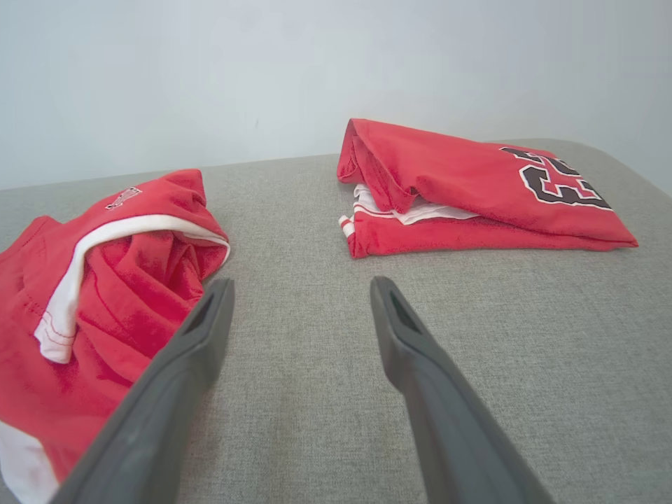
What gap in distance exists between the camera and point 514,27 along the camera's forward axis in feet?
1.495

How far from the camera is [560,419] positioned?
16.2 cm

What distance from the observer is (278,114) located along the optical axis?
0.524 meters

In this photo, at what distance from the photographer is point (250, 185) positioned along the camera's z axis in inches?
13.91

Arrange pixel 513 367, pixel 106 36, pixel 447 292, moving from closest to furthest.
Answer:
pixel 513 367
pixel 447 292
pixel 106 36

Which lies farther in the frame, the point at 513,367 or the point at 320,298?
the point at 320,298

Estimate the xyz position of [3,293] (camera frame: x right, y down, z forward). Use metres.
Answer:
(-0.222, 0.028, 0.208)

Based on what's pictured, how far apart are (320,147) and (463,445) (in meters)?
0.538

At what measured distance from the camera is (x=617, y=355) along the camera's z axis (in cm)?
18.5

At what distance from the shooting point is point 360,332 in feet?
0.661

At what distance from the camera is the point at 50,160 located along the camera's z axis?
56.4 cm

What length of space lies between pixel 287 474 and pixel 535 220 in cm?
22.4

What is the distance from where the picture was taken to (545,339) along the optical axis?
0.194 m

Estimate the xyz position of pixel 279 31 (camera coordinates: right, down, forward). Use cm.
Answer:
(-7.6, -29.9, 45.4)

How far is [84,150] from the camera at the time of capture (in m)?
0.553

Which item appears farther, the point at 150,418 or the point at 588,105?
the point at 588,105

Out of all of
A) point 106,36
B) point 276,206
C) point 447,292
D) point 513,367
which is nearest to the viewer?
point 513,367

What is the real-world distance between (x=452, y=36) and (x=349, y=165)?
0.931 feet

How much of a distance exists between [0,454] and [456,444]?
0.220 m

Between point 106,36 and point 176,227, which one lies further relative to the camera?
point 106,36

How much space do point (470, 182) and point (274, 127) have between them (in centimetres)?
36.7

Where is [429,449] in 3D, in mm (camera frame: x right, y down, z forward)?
(18, 39, 68)

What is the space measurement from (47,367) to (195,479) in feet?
0.317
